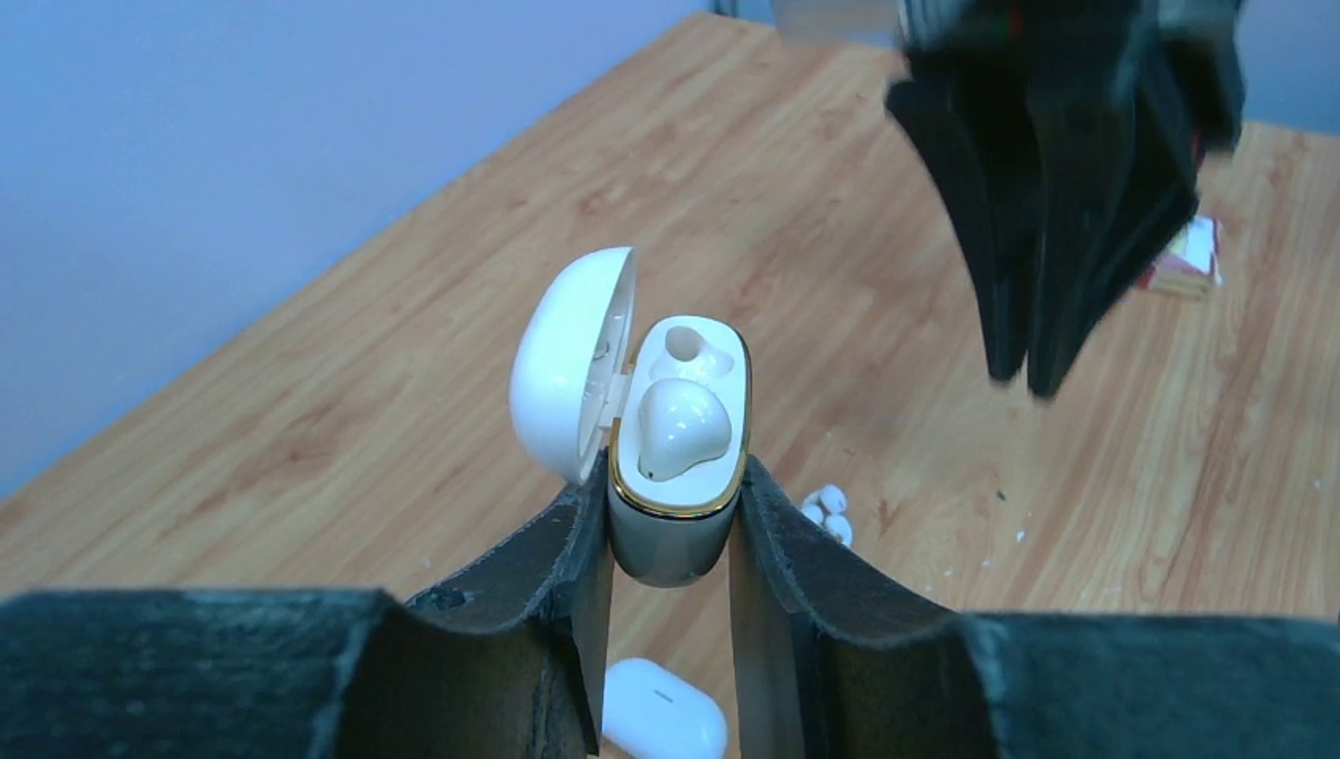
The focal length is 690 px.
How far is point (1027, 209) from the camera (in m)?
0.218
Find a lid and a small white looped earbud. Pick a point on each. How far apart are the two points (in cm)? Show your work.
Lid: pixel (574, 340), depth ≈ 10.4 cm
Small white looped earbud: pixel (681, 411), depth ≈ 10.7 cm
Difference in the image plane ≈ 2.0 cm
Depth difference = 10.7 - 10.4 = 0.3 cm
Total distance = sqrt(difference in the image plane^2 + depth difference^2) = sqrt(2.0^2 + 0.3^2) = 2.0 cm
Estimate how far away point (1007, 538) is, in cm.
37.1
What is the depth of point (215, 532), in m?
0.432
